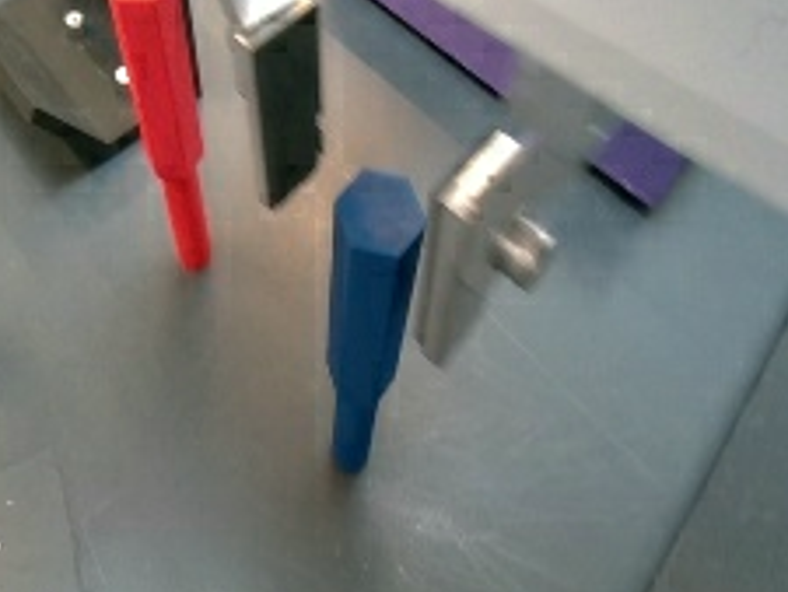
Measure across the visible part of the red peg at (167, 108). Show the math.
True size ≈ 2.0 cm
Edges: (137, 116), (195, 102)
Size in pixels = √((195 − 137)² + (116 − 102)²) = 60 px
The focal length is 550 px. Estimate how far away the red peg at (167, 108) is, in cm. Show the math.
Distance from the camera = focal length × true size ÷ size in pixels = 550 × 2.0 ÷ 60 = 18.3 cm
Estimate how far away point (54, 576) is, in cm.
19.3
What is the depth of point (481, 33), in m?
0.300
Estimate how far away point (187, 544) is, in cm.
19.9
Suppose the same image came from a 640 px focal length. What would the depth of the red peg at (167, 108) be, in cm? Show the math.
Distance from the camera = focal length × true size ÷ size in pixels = 640 × 2.0 ÷ 60 = 21.3 cm
